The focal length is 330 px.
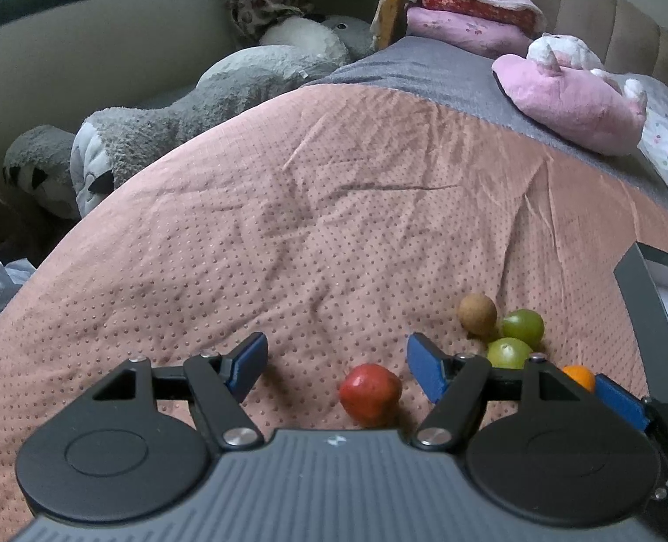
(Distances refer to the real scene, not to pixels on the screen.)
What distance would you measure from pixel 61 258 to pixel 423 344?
0.257 metres

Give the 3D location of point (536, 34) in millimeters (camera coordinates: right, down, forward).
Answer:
(695, -810, 737)

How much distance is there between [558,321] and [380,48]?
1.217 meters

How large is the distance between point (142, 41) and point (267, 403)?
1243 mm

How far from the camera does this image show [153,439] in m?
0.055

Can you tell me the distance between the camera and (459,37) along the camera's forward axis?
827 mm

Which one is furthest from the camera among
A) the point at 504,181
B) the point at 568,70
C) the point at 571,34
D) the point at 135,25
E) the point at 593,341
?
the point at 571,34

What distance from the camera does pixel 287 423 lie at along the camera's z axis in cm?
15.2

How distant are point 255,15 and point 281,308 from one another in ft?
4.670

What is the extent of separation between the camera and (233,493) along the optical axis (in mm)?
45

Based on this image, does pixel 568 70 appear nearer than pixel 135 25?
Yes

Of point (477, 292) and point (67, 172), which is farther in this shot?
point (67, 172)

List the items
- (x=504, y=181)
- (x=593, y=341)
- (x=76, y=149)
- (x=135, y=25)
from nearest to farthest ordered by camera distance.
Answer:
1. (x=593, y=341)
2. (x=504, y=181)
3. (x=76, y=149)
4. (x=135, y=25)

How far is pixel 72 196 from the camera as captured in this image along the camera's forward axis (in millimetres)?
560

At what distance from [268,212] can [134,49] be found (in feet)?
3.585

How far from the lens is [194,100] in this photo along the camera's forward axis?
2.562 ft

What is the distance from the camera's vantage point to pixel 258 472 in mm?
51

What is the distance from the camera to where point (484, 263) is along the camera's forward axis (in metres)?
0.231

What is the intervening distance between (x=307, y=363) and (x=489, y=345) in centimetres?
11.4

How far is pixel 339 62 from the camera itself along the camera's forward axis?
42.28 inches

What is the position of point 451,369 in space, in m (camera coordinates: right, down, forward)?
(0.037, 0.032, 0.097)

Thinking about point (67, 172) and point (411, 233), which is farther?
point (67, 172)

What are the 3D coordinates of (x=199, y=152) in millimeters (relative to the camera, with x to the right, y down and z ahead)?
(-130, -113, 282)
